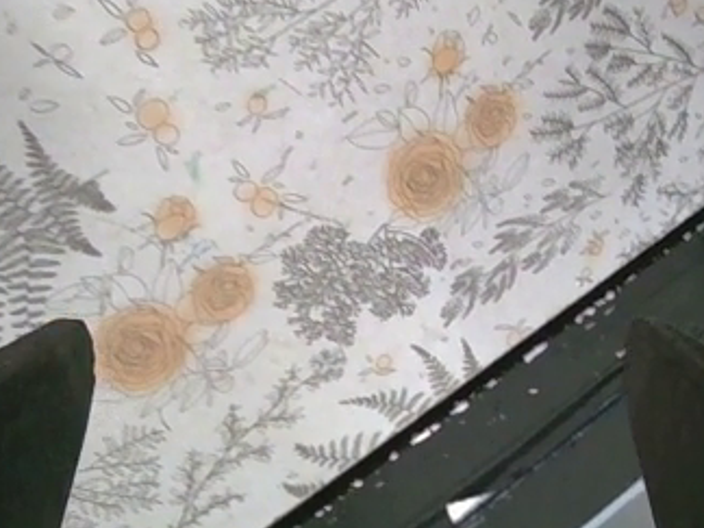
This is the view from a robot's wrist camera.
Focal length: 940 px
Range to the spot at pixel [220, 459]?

42.8 cm

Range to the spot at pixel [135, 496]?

41.6 cm

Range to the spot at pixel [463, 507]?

49.5 cm

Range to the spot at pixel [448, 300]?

45.4 cm

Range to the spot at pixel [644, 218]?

49.0 cm

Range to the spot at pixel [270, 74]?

38.3 cm

